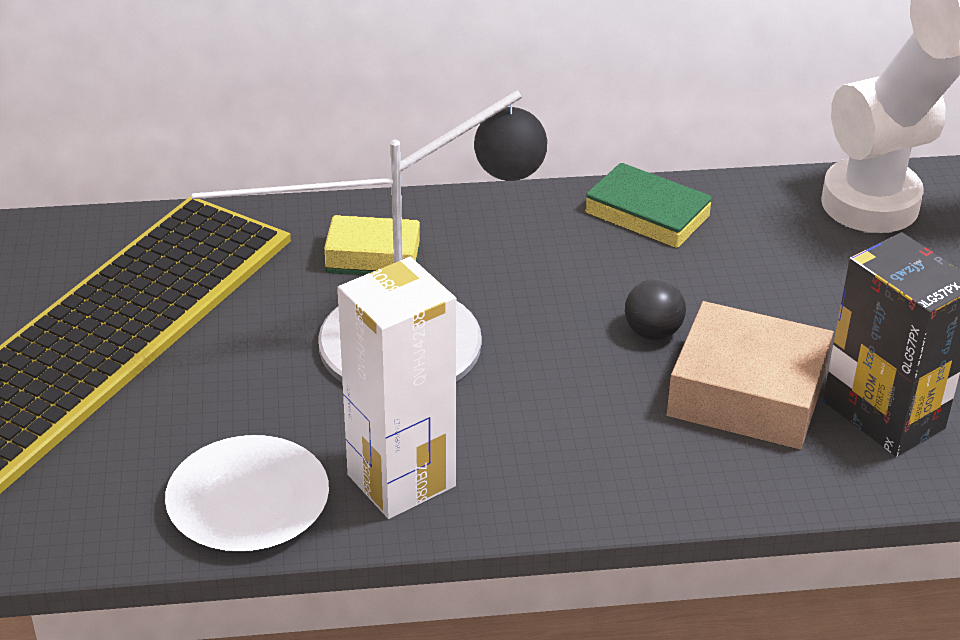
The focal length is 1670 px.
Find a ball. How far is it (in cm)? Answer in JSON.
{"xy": [511, 144], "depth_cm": 148.0}
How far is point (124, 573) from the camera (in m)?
1.382
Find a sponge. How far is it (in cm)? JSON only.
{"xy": [366, 244], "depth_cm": 168.5}
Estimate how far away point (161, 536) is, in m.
1.415
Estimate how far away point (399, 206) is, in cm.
150.5
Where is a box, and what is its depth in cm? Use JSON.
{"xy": [750, 374], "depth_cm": 150.7}
